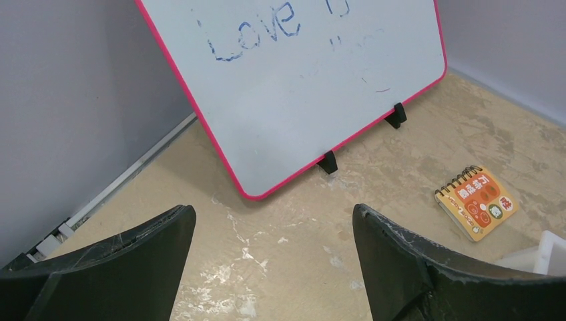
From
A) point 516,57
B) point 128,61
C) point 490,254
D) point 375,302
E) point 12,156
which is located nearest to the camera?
point 375,302

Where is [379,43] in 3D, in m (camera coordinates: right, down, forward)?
(0.135, -0.174, 0.417)

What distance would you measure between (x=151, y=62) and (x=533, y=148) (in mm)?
622

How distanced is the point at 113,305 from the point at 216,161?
350 millimetres

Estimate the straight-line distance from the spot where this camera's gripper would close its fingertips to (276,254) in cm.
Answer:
23.5

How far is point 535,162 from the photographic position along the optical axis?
1.545ft

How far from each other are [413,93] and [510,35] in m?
0.214

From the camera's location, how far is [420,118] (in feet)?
1.627

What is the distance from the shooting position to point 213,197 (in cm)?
39.4

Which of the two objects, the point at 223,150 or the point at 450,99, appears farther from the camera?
the point at 450,99

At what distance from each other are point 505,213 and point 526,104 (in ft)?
0.903

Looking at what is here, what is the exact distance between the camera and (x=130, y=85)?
0.378 m

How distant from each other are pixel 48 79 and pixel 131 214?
0.178 meters

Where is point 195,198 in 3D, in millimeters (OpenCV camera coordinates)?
(-125, 49, 391)

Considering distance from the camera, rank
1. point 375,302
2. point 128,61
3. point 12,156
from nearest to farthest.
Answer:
1. point 375,302
2. point 12,156
3. point 128,61

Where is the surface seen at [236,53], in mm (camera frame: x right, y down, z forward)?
(-58, -126, 328)

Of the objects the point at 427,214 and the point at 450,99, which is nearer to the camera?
the point at 427,214

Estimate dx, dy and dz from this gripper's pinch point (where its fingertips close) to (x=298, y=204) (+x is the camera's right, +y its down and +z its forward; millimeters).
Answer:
(23, 33, 251)

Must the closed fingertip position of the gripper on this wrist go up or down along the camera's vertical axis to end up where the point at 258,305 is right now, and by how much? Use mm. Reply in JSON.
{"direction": "down", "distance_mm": 142}

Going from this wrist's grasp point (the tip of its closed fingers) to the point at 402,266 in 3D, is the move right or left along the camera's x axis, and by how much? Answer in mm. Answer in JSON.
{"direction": "right", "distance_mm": 43}

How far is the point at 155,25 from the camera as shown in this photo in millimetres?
286

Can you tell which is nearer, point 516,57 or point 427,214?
point 427,214

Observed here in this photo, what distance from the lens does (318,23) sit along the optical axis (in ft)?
1.206

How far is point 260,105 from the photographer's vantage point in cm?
35.3

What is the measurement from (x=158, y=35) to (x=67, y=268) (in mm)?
281

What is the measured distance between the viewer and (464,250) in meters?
0.387

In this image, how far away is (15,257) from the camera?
0.354 m
